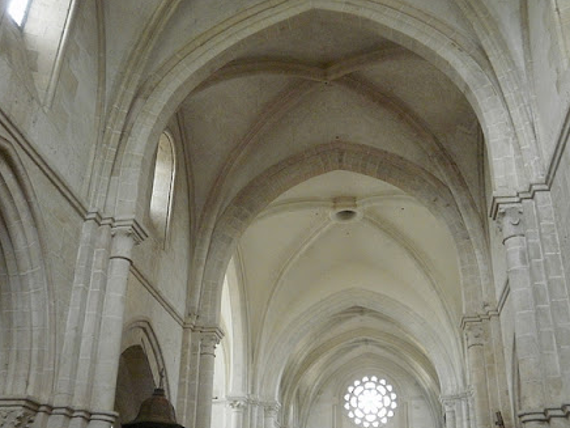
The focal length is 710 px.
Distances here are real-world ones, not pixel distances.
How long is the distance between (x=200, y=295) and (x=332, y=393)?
22.8 metres

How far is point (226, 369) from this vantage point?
2318cm

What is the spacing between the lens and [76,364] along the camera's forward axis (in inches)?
381

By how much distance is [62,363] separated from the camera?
9527 mm

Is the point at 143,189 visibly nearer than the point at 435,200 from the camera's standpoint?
Yes

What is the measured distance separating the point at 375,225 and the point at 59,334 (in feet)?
42.0

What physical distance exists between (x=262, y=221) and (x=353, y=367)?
18083 mm

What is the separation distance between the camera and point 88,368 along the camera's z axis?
31.7 feet

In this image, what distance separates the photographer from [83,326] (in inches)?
393

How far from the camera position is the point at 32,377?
9096 millimetres

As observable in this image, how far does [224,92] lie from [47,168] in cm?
606

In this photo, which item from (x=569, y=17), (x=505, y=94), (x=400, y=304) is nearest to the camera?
(x=569, y=17)

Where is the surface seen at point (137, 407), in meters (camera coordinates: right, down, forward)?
(-2.84, 3.74, 13.71)

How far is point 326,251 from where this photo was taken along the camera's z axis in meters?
22.6

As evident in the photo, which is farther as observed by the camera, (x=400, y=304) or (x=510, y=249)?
(x=400, y=304)

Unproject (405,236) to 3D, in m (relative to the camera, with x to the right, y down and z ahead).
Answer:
(3.58, 0.66, 21.08)

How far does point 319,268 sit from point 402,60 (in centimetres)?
1009

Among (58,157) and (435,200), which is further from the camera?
(435,200)

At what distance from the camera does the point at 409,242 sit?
2117 centimetres

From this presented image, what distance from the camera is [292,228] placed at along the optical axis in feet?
69.0

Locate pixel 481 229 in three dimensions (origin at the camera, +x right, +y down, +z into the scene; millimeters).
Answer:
(4125, 331, 14911)

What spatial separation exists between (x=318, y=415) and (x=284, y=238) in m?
17.9

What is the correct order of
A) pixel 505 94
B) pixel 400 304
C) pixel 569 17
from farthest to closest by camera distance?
pixel 400 304
pixel 505 94
pixel 569 17
